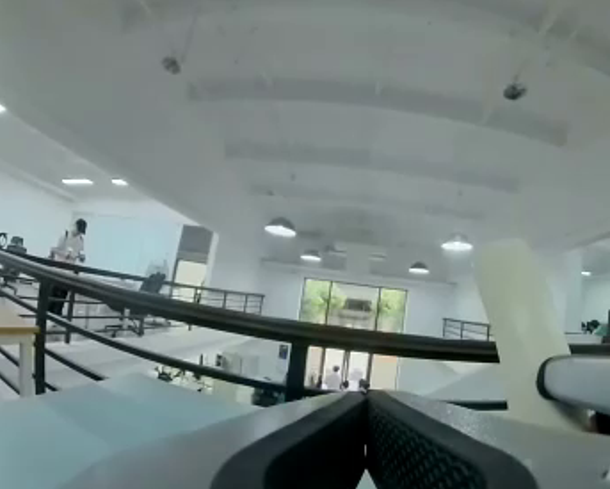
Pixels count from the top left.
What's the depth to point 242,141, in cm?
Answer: It's about 487.3 centimeters away.
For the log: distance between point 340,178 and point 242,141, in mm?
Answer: Somewhere around 1955 millimeters.
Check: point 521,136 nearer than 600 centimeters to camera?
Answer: Yes.
